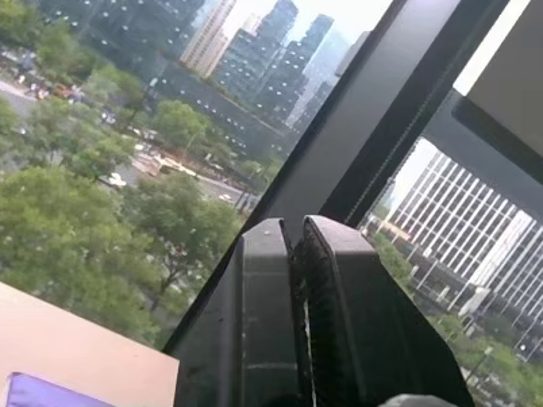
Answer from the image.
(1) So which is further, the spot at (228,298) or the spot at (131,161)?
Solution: The spot at (131,161)
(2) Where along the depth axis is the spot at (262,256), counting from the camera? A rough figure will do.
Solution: Approx. 8 centimetres
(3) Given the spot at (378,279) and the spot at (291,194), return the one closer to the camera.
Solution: The spot at (378,279)
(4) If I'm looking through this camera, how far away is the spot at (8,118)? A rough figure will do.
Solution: Approx. 76 centimetres
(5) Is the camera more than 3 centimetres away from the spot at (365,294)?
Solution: Yes
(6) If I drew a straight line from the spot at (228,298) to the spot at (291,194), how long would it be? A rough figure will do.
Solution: Approx. 83 centimetres
